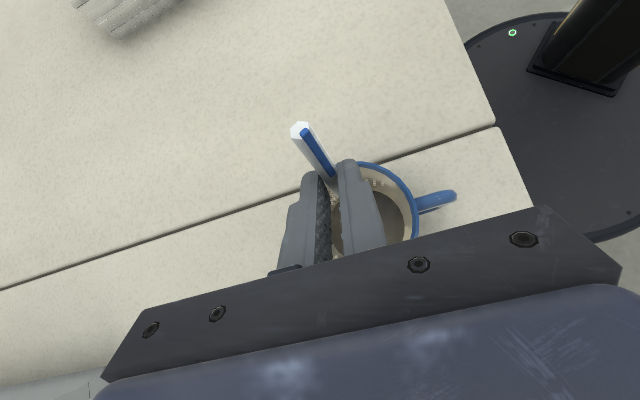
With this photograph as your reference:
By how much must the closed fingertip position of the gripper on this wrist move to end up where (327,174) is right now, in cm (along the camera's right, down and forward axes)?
(-0.4, -0.2, -1.4)

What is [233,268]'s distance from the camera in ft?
0.957

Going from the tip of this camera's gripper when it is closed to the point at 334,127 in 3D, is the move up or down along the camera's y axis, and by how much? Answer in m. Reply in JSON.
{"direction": "up", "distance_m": 0.064}

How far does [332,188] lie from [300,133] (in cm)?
5.9

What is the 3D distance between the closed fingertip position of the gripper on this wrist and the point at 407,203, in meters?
0.053

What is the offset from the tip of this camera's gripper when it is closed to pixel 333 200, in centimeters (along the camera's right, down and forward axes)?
(0.5, 1.2, 9.2)

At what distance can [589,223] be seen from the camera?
0.600 m

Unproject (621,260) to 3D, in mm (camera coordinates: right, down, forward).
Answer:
(855, 172, 780)

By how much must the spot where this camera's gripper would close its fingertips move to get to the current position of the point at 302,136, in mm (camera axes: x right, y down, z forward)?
(-14, -13, -49)

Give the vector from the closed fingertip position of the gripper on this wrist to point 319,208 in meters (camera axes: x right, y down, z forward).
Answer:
(-0.008, 0.015, -0.031)

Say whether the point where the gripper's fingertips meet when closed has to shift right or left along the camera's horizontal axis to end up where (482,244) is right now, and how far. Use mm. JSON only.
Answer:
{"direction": "right", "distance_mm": 26}

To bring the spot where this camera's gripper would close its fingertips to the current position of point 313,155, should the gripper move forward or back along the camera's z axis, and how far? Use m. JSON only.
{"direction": "back", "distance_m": 0.033}

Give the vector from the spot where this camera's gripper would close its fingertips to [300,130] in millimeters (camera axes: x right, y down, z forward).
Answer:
(-15, -17, -43)

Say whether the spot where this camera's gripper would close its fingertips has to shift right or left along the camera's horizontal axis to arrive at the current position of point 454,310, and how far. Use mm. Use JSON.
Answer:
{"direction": "right", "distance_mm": 17}

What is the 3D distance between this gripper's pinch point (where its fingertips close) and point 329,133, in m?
0.141

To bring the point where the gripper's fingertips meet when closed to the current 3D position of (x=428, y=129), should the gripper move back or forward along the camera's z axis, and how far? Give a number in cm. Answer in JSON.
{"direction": "forward", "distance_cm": 10.4}

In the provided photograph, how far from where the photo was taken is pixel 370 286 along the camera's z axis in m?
0.059

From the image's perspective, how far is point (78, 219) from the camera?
1.168 feet
